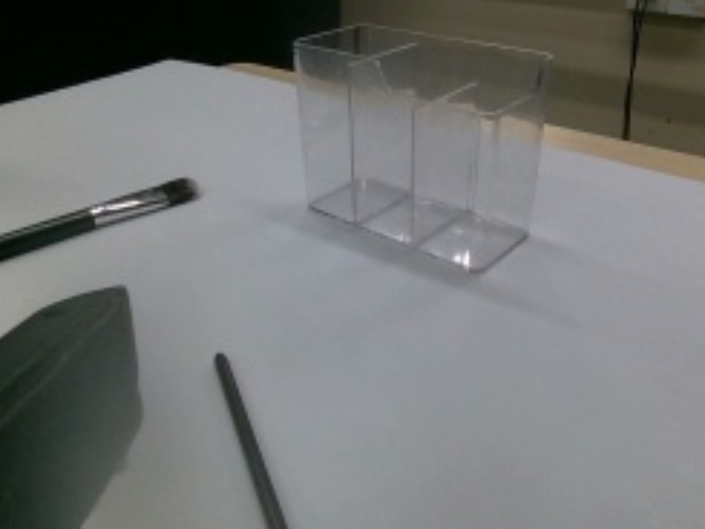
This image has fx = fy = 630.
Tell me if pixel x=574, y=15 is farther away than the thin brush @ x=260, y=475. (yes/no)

yes

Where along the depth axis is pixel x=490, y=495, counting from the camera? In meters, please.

approx. 0.206 metres

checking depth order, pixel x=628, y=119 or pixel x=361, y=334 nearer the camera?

pixel x=361, y=334

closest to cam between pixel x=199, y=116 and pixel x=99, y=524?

pixel x=99, y=524

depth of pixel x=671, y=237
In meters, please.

approx. 0.346 metres

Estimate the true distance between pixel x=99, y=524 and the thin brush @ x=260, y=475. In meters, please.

approx. 0.053 metres

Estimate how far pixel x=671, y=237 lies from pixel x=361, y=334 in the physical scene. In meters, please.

approx. 0.194 metres

